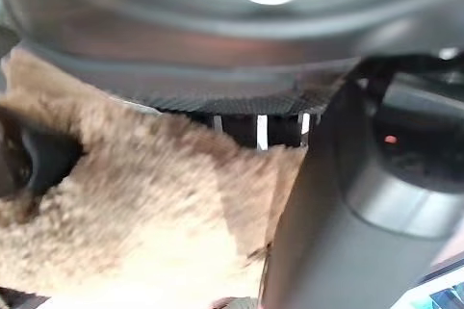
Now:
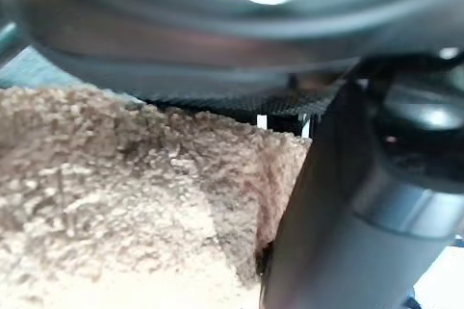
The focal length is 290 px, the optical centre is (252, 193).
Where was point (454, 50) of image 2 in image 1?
on the gripper
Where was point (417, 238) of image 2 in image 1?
on the gripper
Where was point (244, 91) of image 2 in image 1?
on the gripper
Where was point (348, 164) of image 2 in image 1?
on the gripper
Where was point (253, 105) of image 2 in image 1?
on the gripper
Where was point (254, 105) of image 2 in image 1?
on the gripper
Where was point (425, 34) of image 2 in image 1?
on the gripper
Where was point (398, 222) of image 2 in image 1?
on the gripper
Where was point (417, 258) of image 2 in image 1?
on the gripper
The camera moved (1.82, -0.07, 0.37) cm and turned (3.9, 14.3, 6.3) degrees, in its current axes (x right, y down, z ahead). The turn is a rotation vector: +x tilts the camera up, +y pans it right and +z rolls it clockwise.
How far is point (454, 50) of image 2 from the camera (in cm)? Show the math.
In image 1: it moves with the camera, so can't triangulate
Depth ≈ 5.2 cm
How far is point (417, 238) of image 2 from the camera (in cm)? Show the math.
In image 1: it moves with the camera, so can't triangulate
Depth ≈ 5.9 cm
